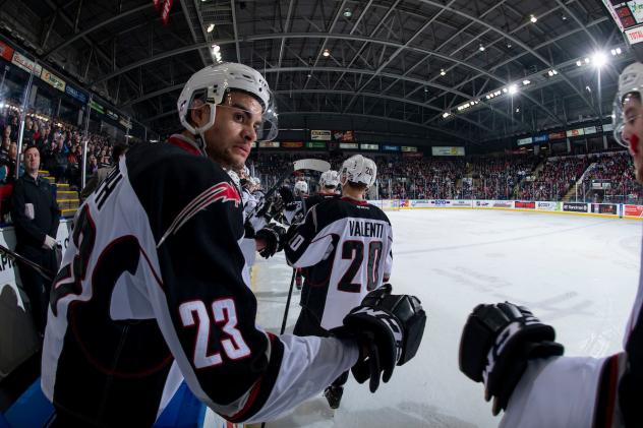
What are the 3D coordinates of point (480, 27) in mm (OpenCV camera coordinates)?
(7756, -9069, 15555)

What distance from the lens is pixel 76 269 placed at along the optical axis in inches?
32.9

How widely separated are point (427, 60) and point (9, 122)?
19846mm

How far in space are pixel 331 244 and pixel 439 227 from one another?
989cm

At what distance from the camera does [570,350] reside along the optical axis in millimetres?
2768

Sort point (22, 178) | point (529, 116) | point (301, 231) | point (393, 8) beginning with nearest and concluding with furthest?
point (301, 231)
point (22, 178)
point (393, 8)
point (529, 116)

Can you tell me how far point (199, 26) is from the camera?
1266 cm

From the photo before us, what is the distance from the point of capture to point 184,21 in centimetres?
1386

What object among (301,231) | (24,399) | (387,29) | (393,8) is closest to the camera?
(24,399)

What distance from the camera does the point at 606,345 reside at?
2.85m

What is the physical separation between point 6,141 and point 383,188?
22.8m

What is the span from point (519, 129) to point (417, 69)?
39.6 ft

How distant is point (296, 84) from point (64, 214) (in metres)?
20.0

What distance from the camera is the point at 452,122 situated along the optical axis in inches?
1187

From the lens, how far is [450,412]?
2.11m

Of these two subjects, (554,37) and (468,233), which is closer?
(468,233)

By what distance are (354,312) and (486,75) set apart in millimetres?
22205

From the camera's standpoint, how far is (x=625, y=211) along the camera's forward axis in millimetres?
14297

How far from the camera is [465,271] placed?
5.38 m

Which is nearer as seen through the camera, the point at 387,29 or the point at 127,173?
the point at 127,173

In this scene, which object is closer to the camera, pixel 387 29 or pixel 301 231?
pixel 301 231

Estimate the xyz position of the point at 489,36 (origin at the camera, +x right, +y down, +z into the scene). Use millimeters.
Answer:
(8576, -9069, 16266)

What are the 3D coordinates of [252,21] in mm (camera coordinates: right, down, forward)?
(-3194, -8943, 14852)
